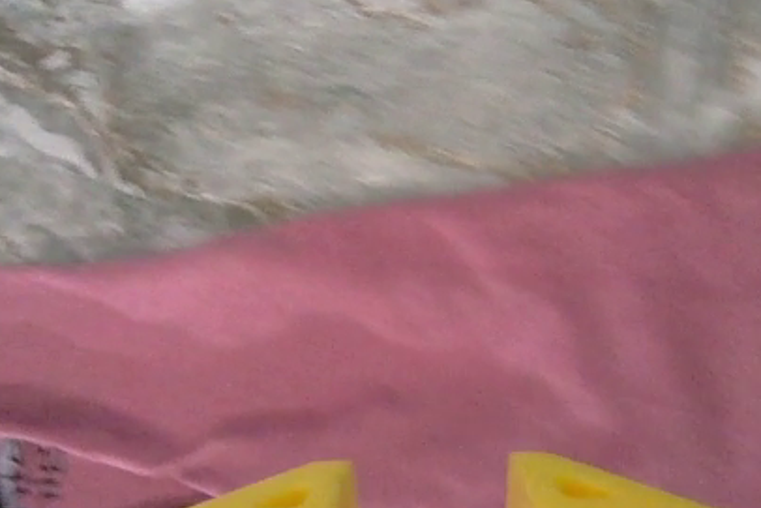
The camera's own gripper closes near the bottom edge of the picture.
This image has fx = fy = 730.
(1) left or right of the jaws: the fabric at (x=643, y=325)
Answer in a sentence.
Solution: To reach the fabric, the hand has to go right.
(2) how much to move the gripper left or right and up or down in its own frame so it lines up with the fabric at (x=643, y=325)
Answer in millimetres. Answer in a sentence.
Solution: To line the gripper up with the fabric at (x=643, y=325) in its own frame, it should move 58mm right and 39mm down.
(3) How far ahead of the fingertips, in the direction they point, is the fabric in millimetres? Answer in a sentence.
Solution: The remaining forward travel before the fingers are even with the fabric is 95mm.
